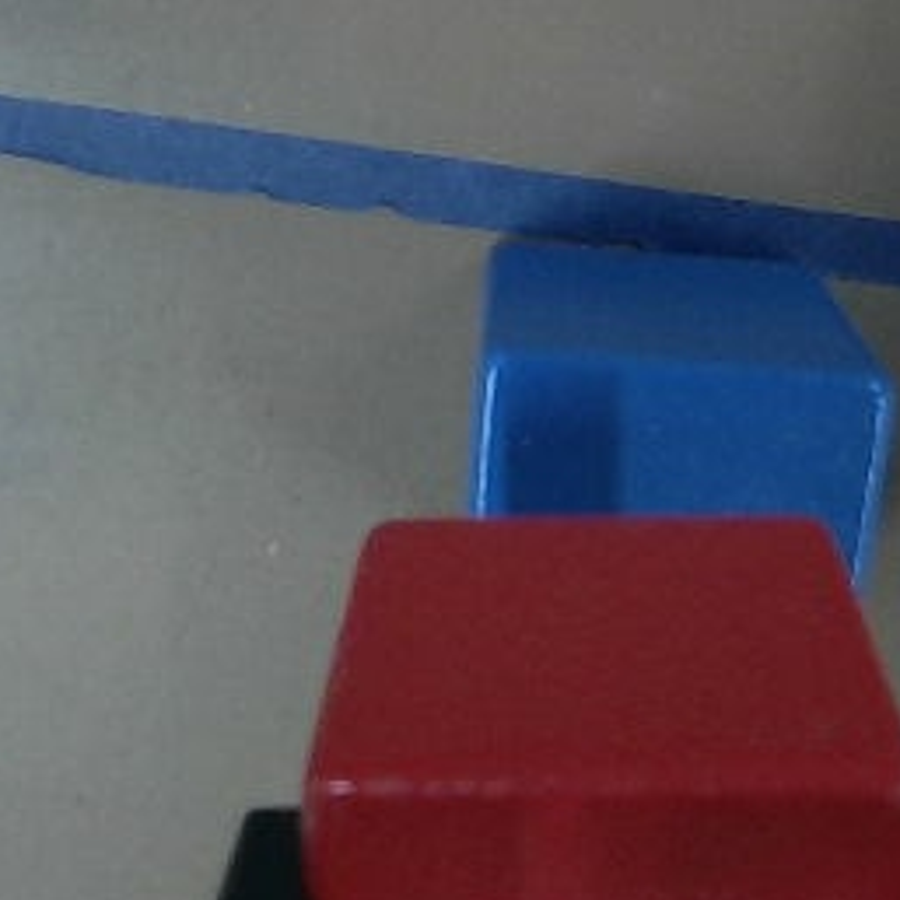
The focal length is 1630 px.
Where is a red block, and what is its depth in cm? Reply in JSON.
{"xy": [621, 796], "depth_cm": 12.6}
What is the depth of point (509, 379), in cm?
19.2
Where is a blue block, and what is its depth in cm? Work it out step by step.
Location: (653, 383)
Endpoints: (481, 365), (888, 432)
Size in the image = √((888 − 481)² + (432 − 365)²) = 412 px
Real size ≈ 4.9 cm
Depth = focal length × real size / size in the image = 1630 × 4.9 / 412 = 19.4 cm
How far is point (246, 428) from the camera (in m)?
0.247
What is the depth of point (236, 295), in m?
0.241
